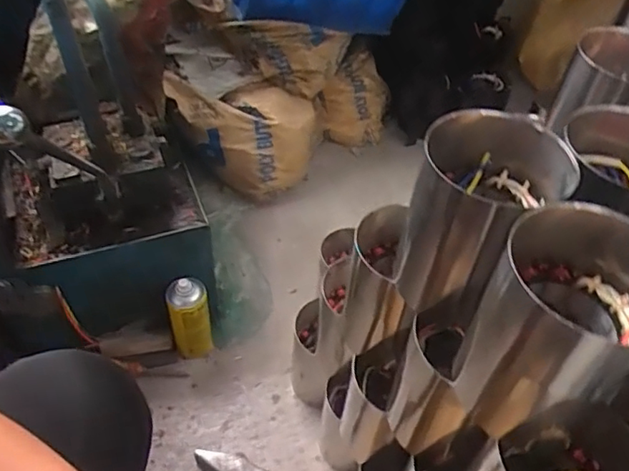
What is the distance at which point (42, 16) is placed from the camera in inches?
35.12

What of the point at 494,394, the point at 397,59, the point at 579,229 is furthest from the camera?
the point at 397,59

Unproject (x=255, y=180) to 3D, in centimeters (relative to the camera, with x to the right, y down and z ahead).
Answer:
(-12.9, -12.0, 123.8)

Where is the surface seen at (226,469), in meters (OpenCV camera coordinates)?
(-0.133, 0.353, 0.860)

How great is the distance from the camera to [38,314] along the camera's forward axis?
836mm

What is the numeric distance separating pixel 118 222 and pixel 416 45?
93.1cm

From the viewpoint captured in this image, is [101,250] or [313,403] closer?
[101,250]

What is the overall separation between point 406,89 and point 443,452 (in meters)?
1.074

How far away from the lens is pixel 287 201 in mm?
1303

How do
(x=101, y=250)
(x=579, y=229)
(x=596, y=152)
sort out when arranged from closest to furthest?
1. (x=579, y=229)
2. (x=596, y=152)
3. (x=101, y=250)

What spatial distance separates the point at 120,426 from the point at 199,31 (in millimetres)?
901

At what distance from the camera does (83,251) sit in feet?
2.748

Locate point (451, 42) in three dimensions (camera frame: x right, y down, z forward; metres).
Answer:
(0.353, -0.499, 1.466)

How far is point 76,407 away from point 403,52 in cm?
122.1

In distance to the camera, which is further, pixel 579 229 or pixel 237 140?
pixel 237 140

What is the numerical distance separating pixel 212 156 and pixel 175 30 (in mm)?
264

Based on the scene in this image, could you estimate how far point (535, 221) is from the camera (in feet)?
1.377

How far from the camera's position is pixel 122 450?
0.466 meters

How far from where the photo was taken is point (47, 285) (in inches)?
33.07

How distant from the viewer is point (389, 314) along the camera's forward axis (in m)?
0.623

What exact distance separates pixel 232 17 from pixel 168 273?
1.931 ft

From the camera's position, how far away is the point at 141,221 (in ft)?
2.919

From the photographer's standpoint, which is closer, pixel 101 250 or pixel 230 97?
pixel 101 250
